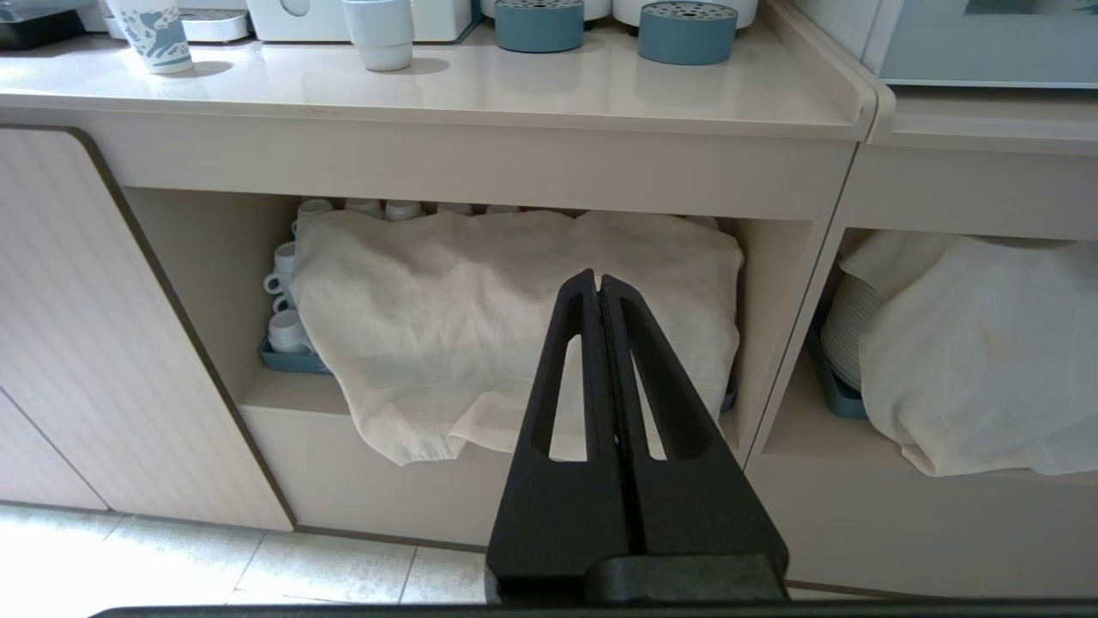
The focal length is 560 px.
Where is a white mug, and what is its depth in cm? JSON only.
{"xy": [287, 337], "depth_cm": 96.5}
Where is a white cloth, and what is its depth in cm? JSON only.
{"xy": [425, 293], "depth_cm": 88.7}
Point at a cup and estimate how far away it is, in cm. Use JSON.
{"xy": [165, 45], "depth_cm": 66.7}
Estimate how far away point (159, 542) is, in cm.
118.3
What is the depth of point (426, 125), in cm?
58.4
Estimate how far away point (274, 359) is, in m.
0.984
